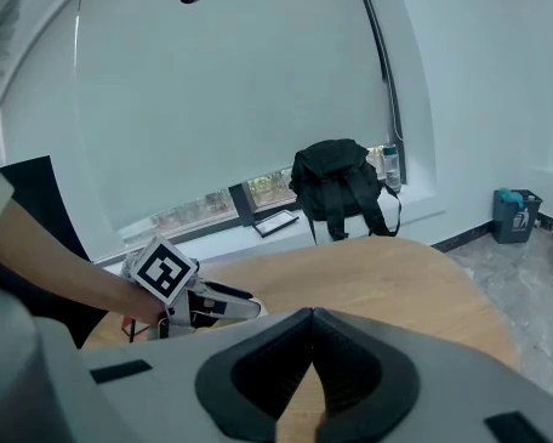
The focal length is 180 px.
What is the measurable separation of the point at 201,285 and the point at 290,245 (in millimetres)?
502

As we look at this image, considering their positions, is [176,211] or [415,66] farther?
[176,211]

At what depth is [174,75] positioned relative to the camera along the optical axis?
705 millimetres

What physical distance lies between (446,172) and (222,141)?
1044mm

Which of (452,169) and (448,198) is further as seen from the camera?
(448,198)

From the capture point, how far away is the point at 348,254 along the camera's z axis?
401mm

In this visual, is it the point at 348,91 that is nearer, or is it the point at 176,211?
the point at 348,91

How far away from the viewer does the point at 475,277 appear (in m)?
0.528

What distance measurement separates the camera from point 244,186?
36.69 inches

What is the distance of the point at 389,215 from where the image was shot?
25.90 inches

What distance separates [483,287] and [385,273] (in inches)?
29.01

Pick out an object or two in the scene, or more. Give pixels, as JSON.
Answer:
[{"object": "small teal bin", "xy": [512, 213]}]

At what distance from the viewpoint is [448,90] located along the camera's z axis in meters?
0.453

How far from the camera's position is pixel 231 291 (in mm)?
313

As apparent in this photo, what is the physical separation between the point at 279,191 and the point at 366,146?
535 mm

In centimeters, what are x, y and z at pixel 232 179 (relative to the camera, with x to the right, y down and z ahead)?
(-21.8, -20.4, 89.3)

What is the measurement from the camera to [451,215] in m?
0.668

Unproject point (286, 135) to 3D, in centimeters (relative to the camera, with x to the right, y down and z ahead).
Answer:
(3.8, -40.3, 81.8)
